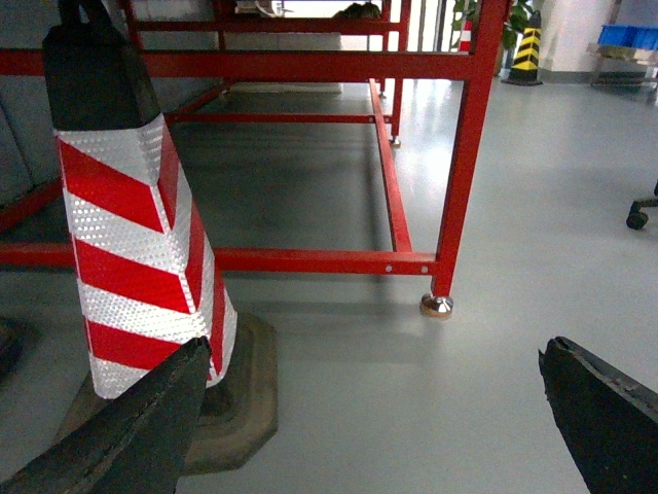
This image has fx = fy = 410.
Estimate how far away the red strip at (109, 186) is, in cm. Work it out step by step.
Real size: about 5.4 cm
Edges: (99, 206), (118, 170)
Size in pixels = sqrt((118 - 99)^2 + (206 - 170)^2) = 41 px
Distance from the camera = focal length * real size / size in pixels = 410 * 5.4 / 41 = 54.0 cm
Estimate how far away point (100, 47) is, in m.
0.465
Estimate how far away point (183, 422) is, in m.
0.089
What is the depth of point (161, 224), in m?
0.551
